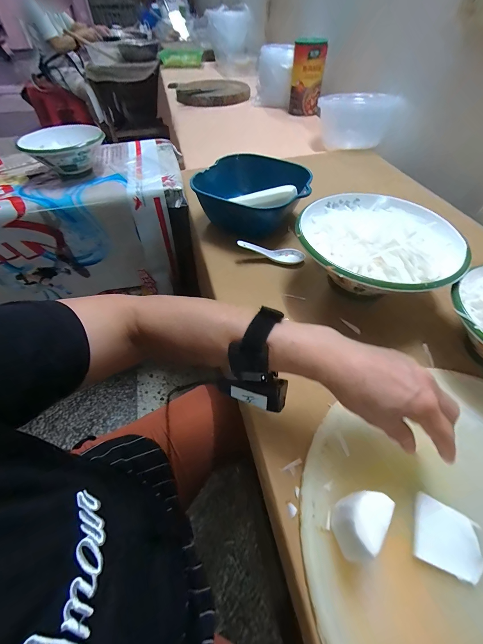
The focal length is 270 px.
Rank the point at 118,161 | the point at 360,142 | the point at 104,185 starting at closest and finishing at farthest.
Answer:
the point at 104,185 → the point at 118,161 → the point at 360,142

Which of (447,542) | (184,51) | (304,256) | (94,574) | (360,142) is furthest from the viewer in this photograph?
(184,51)

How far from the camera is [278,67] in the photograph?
106.9 cm

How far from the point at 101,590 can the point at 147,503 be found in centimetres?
9.5

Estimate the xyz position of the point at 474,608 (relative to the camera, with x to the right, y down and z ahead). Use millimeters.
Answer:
(186, 229, 217)

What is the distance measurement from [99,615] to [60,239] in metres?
0.675

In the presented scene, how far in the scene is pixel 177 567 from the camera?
0.364 m

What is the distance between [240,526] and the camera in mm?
815

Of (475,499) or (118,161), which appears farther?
(118,161)

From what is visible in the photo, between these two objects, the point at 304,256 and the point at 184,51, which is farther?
the point at 184,51

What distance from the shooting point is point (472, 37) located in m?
0.580

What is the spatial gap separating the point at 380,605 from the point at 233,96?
151.0 centimetres

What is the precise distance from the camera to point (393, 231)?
37.5 centimetres

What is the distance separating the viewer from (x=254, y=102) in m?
1.125

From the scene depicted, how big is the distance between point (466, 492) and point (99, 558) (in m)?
0.339

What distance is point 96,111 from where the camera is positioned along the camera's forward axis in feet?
5.931

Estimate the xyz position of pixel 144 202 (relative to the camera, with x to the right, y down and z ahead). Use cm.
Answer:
(-22.6, -27.7, 63.1)

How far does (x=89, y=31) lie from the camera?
5.054 ft

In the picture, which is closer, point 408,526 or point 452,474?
point 408,526

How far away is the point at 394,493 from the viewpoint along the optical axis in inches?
10.69

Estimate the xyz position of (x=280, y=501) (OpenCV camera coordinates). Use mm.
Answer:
(39, 180, 273)

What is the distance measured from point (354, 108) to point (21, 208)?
922 mm

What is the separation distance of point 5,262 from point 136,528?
0.659 meters
